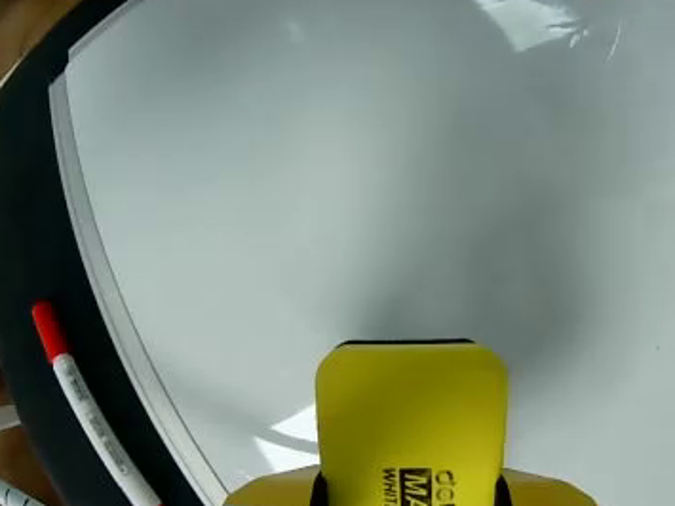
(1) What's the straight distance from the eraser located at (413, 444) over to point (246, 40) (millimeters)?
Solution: It's about 213 mm.
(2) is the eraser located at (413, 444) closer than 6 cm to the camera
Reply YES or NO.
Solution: NO
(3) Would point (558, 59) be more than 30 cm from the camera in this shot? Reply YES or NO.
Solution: NO
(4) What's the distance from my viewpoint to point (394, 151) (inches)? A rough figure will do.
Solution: Maybe 7 in.
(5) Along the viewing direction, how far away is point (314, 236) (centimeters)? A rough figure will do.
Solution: Close to 18 cm.
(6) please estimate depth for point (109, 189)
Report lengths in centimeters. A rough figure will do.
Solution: Close to 20 cm.
